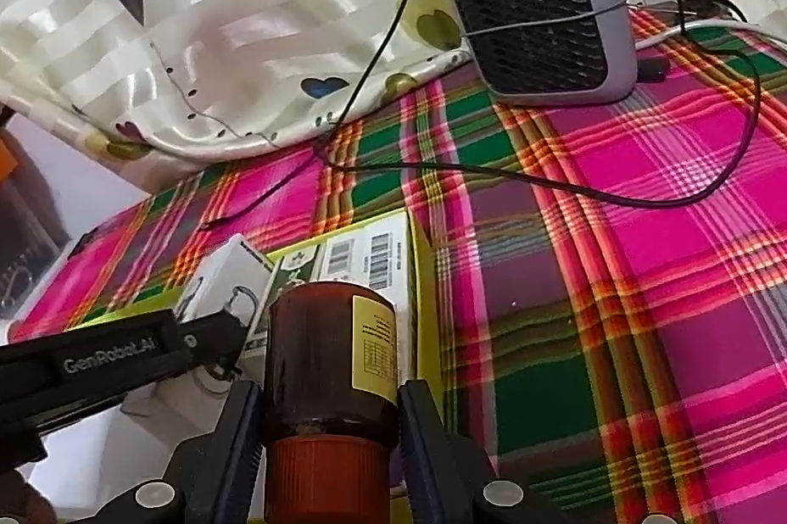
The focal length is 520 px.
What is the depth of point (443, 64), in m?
0.439
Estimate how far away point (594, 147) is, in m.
0.270
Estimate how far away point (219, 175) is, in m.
0.535
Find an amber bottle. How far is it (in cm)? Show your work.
Position in the image: (330, 364)
Endpoints: (264, 409), (398, 409)
Apparent span = 398 - 264 = 134 px
True span ≈ 2.9 cm
Depth = focal length * true span / apparent span = 520 * 2.9 / 134 = 11.3 cm
